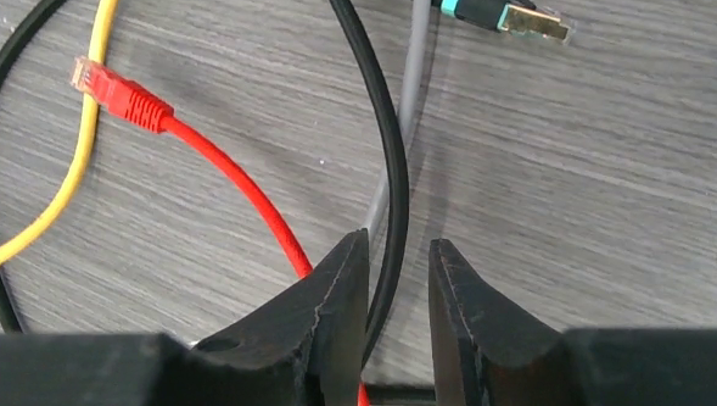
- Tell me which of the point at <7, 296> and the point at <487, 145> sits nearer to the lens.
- The point at <487, 145>
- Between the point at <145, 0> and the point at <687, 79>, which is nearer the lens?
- The point at <687, 79>
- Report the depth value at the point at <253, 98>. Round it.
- Approx. 22cm
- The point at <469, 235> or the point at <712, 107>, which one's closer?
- The point at <712, 107>
